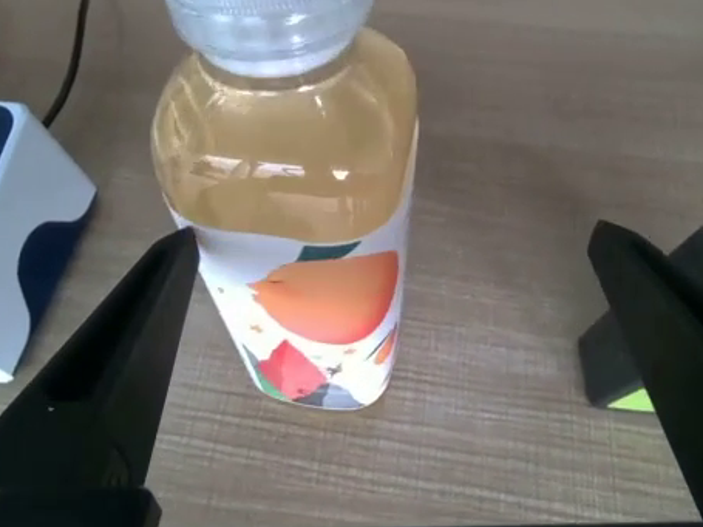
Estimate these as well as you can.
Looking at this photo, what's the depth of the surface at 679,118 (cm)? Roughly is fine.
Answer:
28 cm
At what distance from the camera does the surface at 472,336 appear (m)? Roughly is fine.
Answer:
0.22 m
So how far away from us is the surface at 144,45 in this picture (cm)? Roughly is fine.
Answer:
32 cm
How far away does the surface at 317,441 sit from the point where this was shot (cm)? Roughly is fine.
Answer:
20 cm
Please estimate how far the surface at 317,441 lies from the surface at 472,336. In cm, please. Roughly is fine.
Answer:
8 cm
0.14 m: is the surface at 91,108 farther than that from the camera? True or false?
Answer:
true
